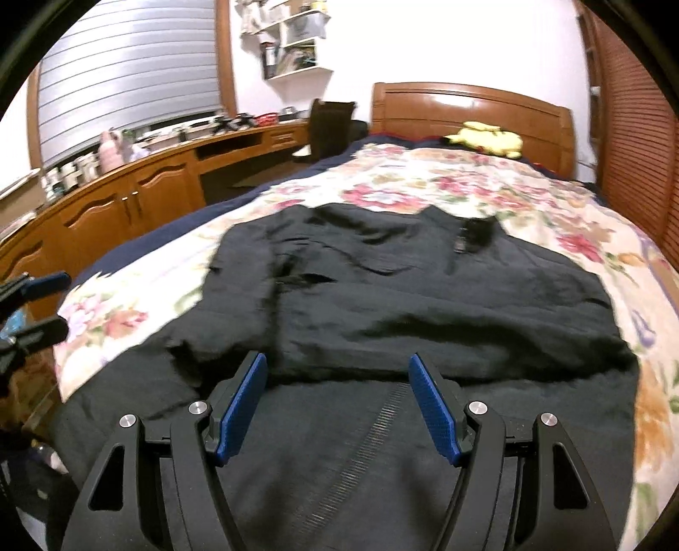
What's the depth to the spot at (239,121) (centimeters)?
139.4 centimeters
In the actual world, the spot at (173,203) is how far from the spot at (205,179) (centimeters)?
26.6 centimeters
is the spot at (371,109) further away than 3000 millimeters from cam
No
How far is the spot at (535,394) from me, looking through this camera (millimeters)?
180 millimeters
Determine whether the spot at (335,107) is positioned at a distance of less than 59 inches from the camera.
Yes
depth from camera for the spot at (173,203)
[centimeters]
99.8 centimeters
